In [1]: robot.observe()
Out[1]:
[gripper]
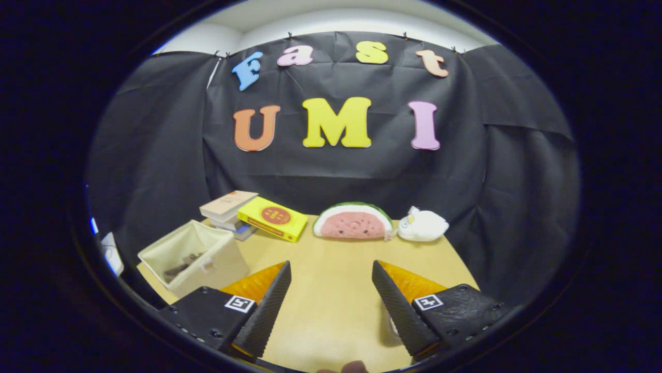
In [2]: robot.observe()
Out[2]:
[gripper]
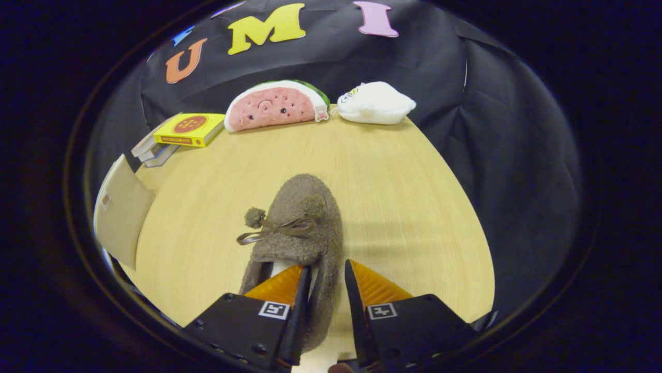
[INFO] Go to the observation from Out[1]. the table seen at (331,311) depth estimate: 282mm
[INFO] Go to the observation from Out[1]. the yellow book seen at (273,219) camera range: 620mm
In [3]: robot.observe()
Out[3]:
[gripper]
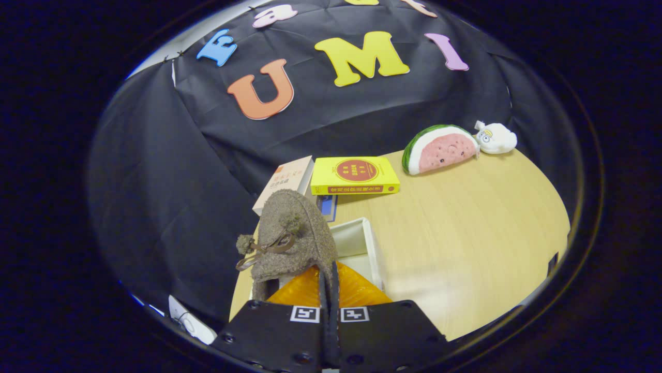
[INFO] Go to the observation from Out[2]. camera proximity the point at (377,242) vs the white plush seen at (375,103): the point at (377,242)
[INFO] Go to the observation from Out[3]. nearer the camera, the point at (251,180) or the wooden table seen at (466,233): the wooden table seen at (466,233)
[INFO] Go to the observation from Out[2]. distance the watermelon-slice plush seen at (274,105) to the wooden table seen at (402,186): 368mm
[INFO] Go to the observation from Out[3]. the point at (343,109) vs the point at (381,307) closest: the point at (381,307)
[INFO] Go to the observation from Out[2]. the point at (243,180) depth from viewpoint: 264mm
